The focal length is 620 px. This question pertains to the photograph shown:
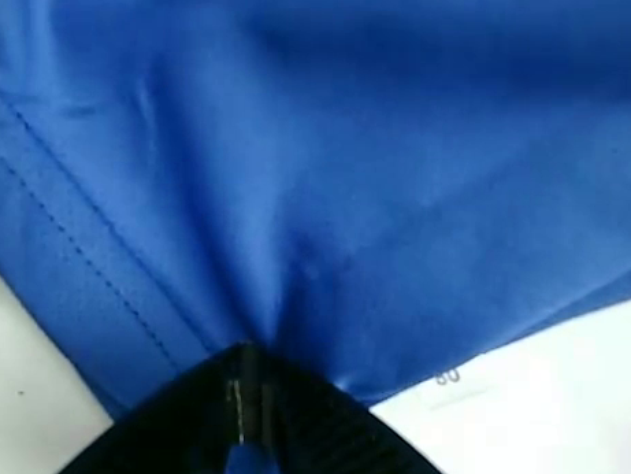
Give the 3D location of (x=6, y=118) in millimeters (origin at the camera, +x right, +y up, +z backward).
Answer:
(-56, 21, -111)

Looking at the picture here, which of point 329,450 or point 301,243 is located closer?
point 329,450

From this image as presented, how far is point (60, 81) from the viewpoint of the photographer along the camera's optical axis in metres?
0.111

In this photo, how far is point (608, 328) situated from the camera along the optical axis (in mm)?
122

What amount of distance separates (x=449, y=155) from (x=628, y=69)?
3.7cm

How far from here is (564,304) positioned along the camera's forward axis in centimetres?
12.2

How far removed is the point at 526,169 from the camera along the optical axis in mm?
127

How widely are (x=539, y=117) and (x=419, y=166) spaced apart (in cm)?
2.5

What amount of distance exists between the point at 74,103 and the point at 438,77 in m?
0.068

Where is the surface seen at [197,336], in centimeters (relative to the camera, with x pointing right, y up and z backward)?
(-2.3, -2.0, -12.1)

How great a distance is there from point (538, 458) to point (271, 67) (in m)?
0.092

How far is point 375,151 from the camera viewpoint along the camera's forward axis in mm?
123

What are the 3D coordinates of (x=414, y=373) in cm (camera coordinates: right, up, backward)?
(1.9, -2.7, -12.2)

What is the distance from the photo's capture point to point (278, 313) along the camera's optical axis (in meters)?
0.124

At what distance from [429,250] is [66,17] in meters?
0.079

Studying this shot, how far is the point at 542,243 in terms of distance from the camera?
124mm

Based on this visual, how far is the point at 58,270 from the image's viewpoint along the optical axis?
114 millimetres

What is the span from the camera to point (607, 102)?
0.127 meters
